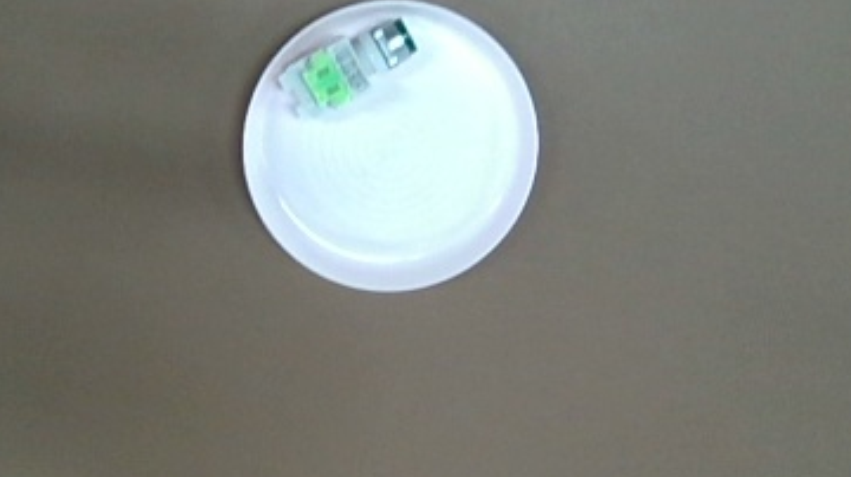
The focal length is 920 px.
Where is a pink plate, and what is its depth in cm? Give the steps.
Position in the image: (391, 145)
Edge pixels: (242, 146), (540, 146)
Span in the image = 540 − 242 = 298 px
Real span ≈ 18.8 cm
Depth = focal length × real span / span in the image = 920 × 18.8 / 298 = 58.0 cm
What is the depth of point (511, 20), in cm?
57.4
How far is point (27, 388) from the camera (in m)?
0.616
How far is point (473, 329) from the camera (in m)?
0.621
